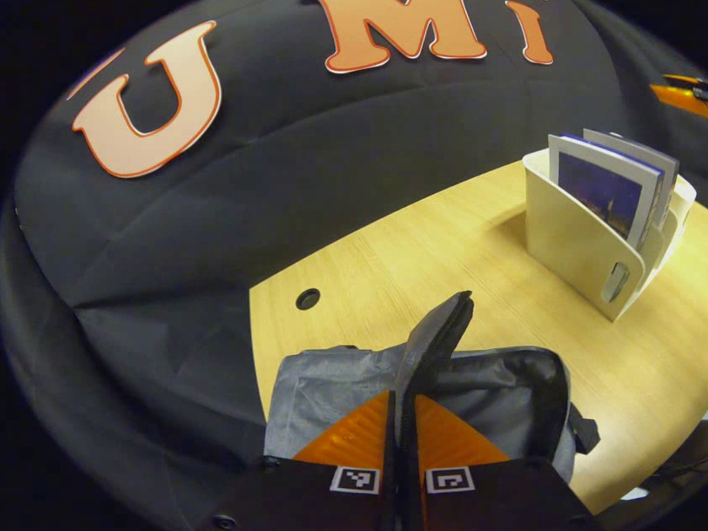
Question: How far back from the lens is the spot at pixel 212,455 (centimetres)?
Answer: The camera is 51 cm from the spot at pixel 212,455.

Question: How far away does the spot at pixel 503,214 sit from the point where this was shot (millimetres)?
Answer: Somewhere near 514 mm.

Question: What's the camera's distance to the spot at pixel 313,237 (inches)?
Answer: Roughly 24 in.

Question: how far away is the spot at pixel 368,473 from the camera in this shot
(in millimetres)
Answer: I'd say 60 mm.

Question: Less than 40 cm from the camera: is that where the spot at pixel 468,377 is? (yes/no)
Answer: yes

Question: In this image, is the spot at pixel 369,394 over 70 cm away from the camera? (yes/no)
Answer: no

